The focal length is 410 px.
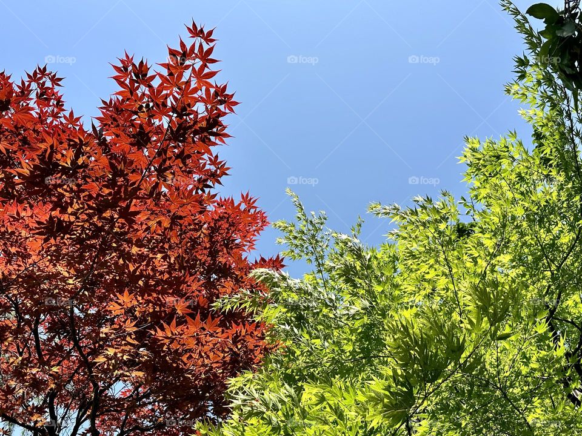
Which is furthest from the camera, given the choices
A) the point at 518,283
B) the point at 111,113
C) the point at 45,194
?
the point at 111,113

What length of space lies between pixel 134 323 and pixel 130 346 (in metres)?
0.34

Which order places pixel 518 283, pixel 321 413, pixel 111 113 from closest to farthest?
1. pixel 321 413
2. pixel 518 283
3. pixel 111 113

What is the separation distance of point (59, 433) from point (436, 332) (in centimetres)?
575

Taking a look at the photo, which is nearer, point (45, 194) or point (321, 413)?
point (321, 413)

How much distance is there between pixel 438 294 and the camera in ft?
13.4

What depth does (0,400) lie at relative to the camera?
16.0 feet

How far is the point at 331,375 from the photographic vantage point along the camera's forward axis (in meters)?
3.31

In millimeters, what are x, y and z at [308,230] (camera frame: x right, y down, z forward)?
(214, 154, 5051)

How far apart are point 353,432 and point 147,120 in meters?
3.93

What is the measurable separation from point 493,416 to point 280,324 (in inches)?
95.5

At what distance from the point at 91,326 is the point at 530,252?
534cm

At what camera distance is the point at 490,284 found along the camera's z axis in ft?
6.97

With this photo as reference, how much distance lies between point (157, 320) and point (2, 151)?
2.75 meters

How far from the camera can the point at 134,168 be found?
452 cm

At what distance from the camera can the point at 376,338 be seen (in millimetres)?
3121

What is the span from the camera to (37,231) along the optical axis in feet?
14.3

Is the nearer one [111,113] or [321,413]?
[321,413]

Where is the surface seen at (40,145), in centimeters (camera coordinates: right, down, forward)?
(-243, -70, 396)

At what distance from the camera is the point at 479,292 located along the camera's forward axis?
2.03 meters

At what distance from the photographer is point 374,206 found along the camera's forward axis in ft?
15.9

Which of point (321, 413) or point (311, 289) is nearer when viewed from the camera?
point (321, 413)

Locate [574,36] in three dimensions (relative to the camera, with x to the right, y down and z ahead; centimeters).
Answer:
(241, -155, 347)
